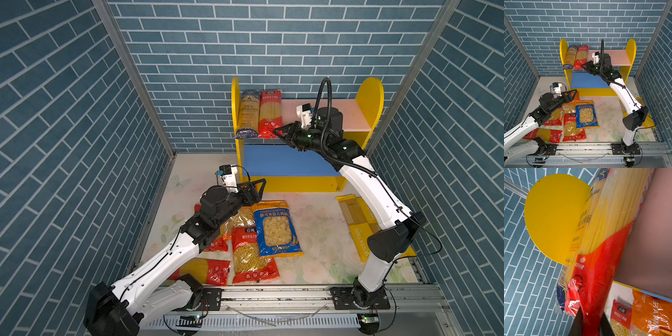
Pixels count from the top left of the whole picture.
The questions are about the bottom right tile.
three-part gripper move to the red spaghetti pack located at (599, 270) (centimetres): 0.9 to the right; 4.4 up; 0.0 back
